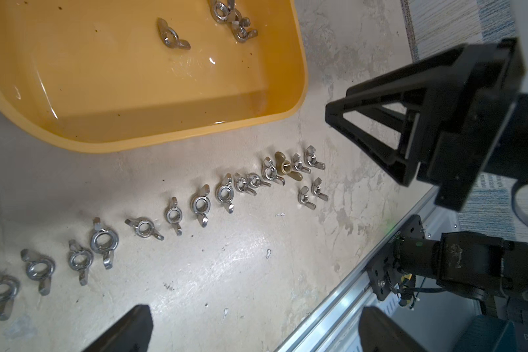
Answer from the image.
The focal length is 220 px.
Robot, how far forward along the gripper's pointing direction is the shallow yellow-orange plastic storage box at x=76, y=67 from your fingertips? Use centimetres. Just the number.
14.4
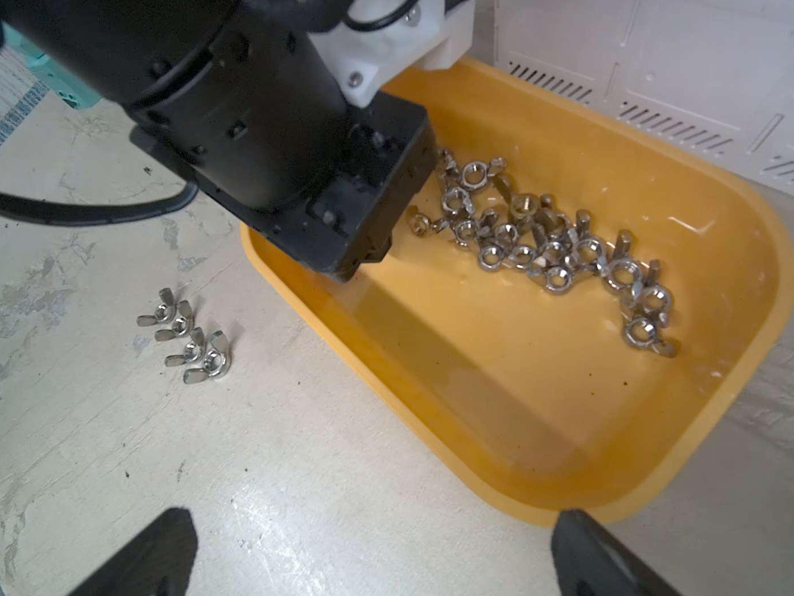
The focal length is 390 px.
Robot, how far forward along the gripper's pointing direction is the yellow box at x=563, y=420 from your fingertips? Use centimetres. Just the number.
10.2
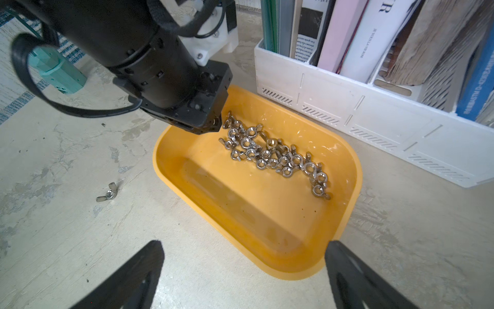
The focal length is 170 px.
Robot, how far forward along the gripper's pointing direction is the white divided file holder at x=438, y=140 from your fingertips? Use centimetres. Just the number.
12.8
